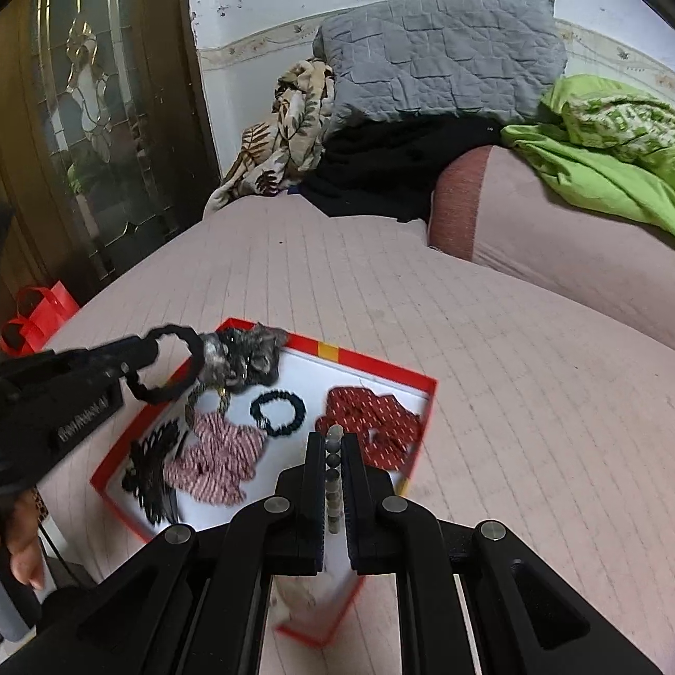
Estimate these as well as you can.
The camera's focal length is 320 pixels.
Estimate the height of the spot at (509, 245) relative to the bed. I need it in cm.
3.9 cm

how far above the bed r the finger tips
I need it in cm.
15.7 cm

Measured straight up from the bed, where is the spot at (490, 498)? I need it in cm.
0.0 cm

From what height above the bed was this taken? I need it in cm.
27.6 cm

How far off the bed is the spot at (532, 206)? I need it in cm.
12.0 cm

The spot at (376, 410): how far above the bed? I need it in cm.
3.3 cm

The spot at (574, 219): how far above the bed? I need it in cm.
12.6 cm

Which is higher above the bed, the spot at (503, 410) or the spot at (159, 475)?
the spot at (159, 475)

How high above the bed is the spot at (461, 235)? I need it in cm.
2.7 cm

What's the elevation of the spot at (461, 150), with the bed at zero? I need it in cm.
17.4 cm

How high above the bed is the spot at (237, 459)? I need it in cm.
3.4 cm

